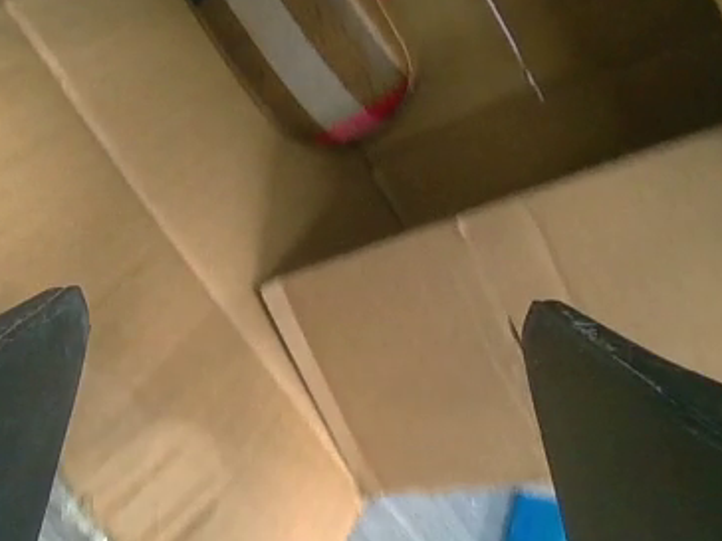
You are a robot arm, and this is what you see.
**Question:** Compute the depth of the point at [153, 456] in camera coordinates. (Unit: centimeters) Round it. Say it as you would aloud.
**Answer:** twenty-two centimetres

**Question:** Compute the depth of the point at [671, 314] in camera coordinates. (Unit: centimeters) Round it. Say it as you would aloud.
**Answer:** twenty centimetres

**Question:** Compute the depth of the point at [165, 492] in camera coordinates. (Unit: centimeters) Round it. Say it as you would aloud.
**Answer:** twenty-two centimetres

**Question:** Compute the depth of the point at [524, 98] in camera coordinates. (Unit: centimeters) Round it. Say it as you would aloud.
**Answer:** twenty-seven centimetres

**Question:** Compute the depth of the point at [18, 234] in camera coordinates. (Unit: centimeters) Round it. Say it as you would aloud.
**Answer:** twenty-one centimetres

